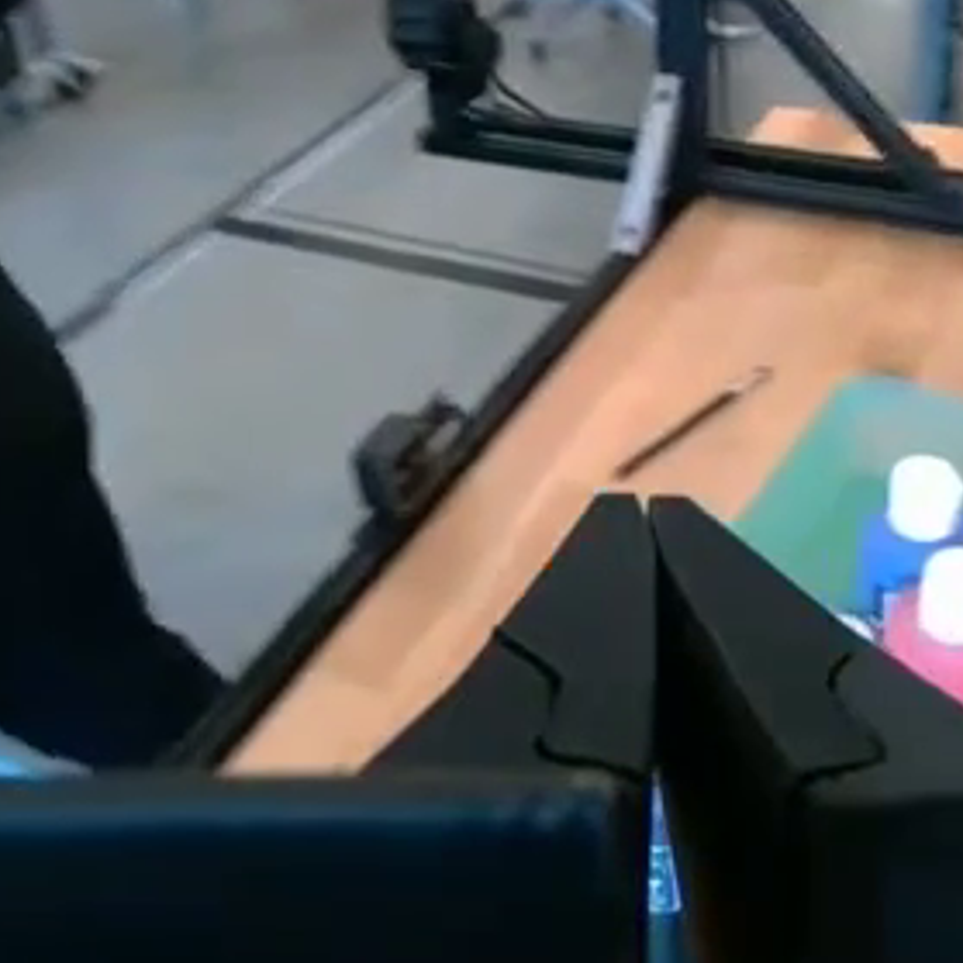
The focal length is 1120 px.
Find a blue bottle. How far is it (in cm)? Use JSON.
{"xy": [923, 519], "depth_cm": 43.5}
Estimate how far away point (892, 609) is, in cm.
42.5
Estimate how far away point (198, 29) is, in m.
4.051
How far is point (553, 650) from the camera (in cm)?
7.3
